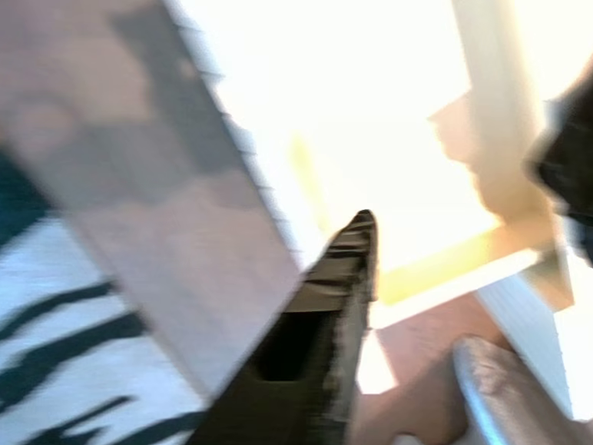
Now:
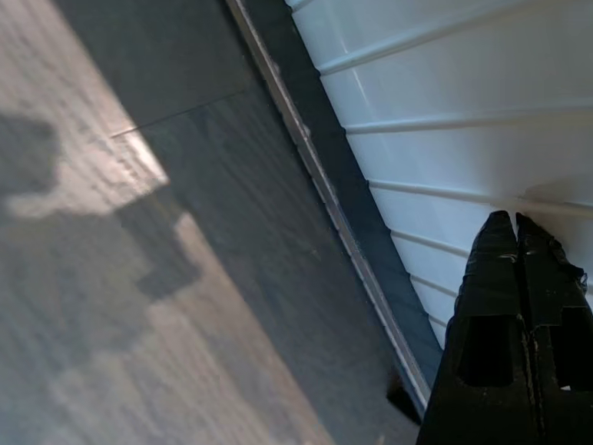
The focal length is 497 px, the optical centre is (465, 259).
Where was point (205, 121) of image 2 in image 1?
out of view
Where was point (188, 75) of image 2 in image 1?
out of view
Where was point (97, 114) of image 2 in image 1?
out of view
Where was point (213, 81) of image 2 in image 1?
out of view
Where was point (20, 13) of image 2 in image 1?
out of view
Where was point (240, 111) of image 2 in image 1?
out of view
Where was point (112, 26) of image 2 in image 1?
out of view
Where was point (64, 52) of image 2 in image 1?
out of view
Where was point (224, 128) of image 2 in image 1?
out of view
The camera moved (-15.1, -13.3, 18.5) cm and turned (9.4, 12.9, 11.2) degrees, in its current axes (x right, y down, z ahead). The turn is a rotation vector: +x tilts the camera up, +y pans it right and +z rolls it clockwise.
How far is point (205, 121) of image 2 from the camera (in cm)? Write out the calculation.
Same point in image 1: out of view, so can't triangulate
Depth by eye ≈ 38.2 cm
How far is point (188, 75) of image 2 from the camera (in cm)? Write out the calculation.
Same point in image 1: out of view, so can't triangulate
Depth by eye ≈ 37.1 cm
